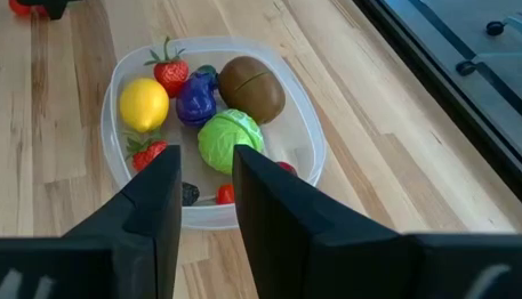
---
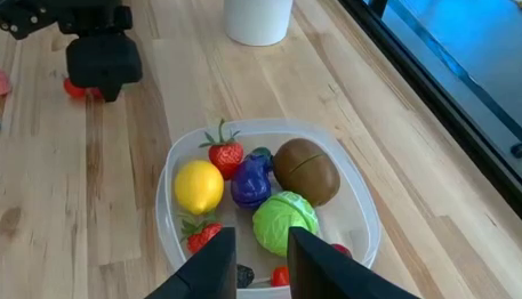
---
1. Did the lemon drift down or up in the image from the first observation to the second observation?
down
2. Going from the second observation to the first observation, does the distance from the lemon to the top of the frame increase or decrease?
decrease
